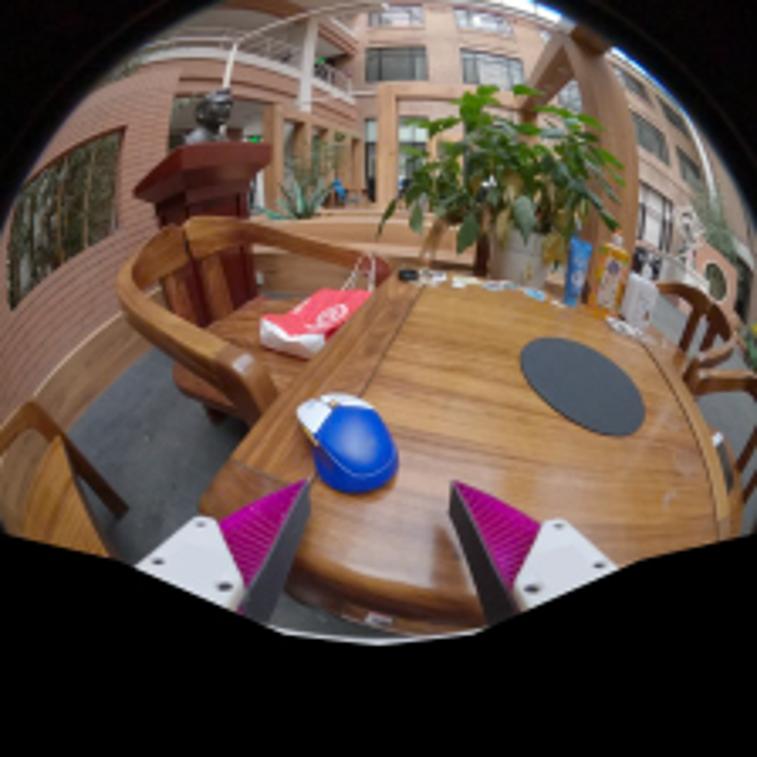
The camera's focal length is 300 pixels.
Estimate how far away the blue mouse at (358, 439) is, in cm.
23.5
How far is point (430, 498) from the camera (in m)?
0.214
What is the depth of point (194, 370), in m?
0.418
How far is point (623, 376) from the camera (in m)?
0.340
